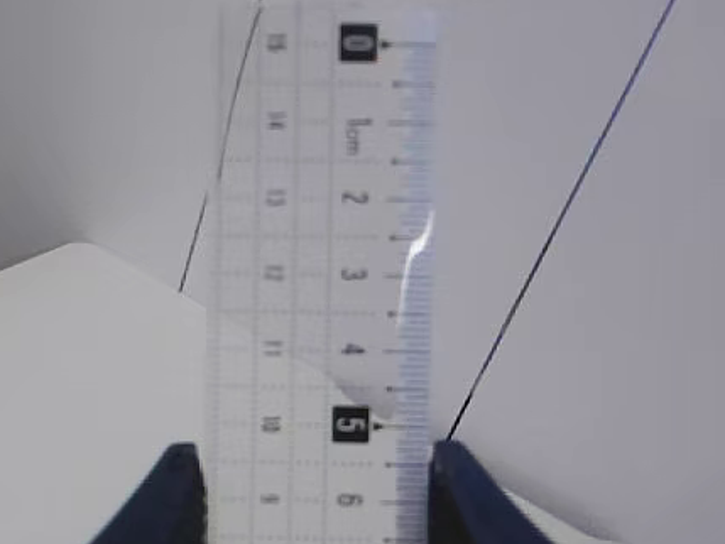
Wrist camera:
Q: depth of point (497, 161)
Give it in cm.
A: The distance from the camera to point (497, 161) is 86.8 cm.
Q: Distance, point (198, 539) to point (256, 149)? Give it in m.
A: The straight-line distance between point (198, 539) and point (256, 149) is 0.052 m.
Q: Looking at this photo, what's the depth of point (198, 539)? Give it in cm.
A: The range from the camera to point (198, 539) is 10.1 cm.
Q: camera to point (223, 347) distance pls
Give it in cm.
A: In camera coordinates, point (223, 347) has a depth of 11.5 cm.
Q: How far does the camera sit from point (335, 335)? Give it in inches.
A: The z-distance from the camera to point (335, 335) is 4.4 in.
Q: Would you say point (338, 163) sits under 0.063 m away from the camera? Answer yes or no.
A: No.
